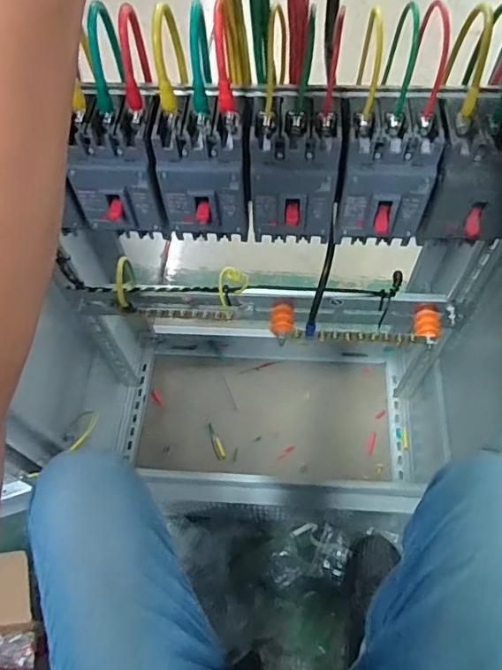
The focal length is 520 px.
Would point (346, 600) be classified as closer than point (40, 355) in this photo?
No

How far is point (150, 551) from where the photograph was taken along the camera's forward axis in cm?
57.8

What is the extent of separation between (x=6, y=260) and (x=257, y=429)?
0.912 m

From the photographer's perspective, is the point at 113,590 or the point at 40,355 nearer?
the point at 113,590

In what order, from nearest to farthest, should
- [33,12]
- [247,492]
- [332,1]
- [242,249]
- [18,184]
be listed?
[33,12] → [18,184] → [332,1] → [247,492] → [242,249]

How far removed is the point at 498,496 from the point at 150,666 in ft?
1.317

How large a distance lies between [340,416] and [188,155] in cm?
75.8

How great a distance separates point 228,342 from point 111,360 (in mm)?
329

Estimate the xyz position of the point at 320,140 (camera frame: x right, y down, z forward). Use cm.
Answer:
(5.8, -16.2, 43.0)

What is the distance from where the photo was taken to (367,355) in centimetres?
114.5

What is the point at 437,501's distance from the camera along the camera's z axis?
0.586 metres

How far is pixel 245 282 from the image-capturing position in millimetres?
694

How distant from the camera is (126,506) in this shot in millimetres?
589

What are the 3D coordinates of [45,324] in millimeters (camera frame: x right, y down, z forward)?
(-287, -14, 723)

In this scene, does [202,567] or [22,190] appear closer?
[22,190]

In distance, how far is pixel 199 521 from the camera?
3.092 ft

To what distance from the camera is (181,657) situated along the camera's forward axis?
0.548m

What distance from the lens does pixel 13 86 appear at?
0.182m

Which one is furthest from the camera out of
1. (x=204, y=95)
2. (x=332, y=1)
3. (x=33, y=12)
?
(x=204, y=95)

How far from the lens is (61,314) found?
2.500 ft

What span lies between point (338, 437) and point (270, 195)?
716 millimetres

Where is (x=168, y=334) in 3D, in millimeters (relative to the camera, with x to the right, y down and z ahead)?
(-185, -1, 1157)

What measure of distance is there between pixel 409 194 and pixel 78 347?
58.8 cm
